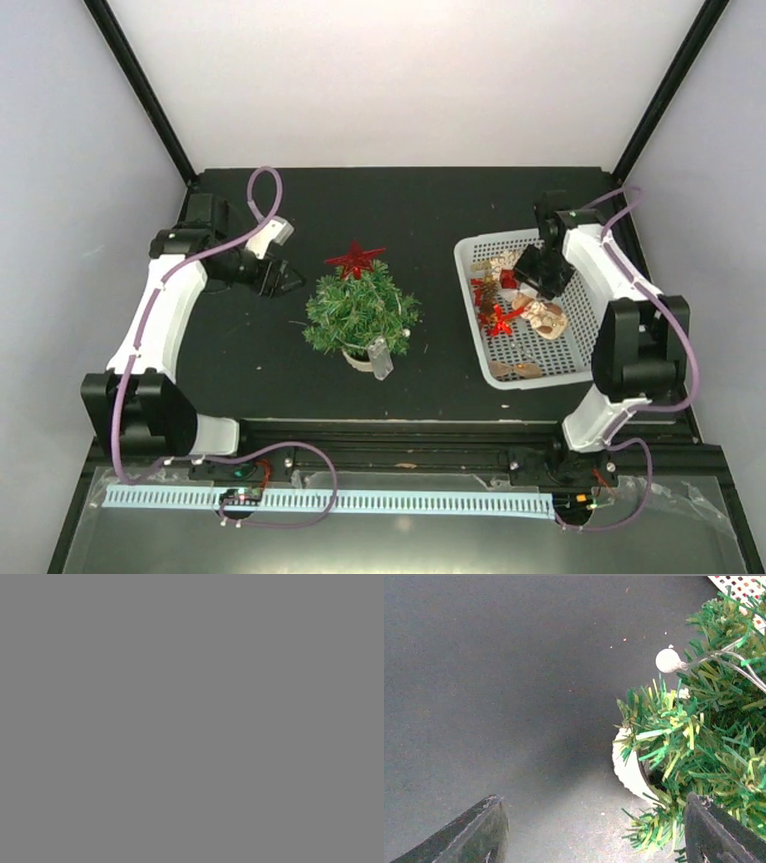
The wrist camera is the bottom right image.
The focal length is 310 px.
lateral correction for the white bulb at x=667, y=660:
Right
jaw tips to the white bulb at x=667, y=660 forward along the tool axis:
13 cm
